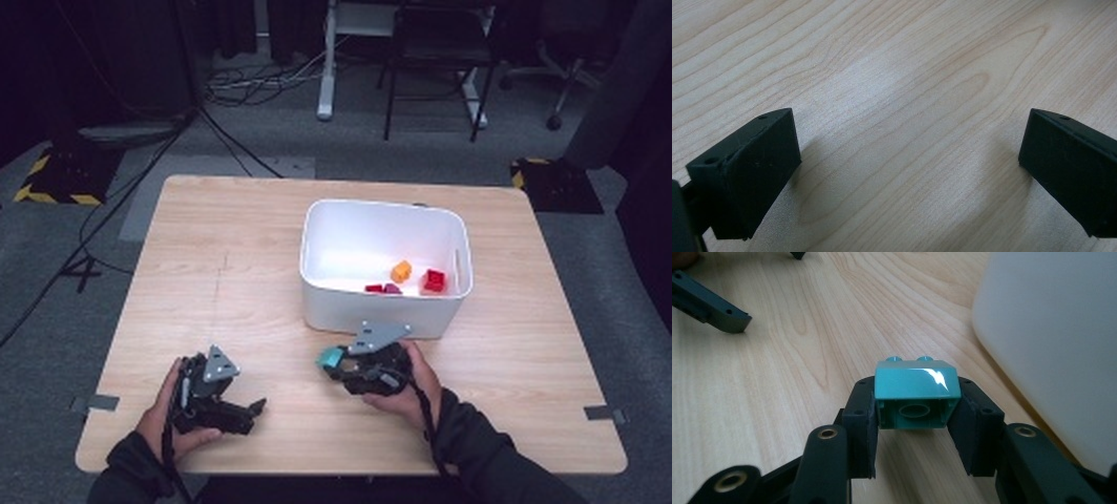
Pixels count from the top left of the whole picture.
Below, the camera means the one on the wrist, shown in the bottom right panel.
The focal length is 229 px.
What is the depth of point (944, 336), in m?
0.158
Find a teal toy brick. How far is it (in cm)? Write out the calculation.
Location: (916, 393)
Edges: (874, 393), (961, 393)
Size in pixels = 961 - 874 = 87 px
Real size ≈ 3.1 cm
Depth = focal length × real size / size in pixels = 229 × 3.1 / 87 = 8.2 cm
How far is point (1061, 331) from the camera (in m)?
0.088
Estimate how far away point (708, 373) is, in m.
0.138
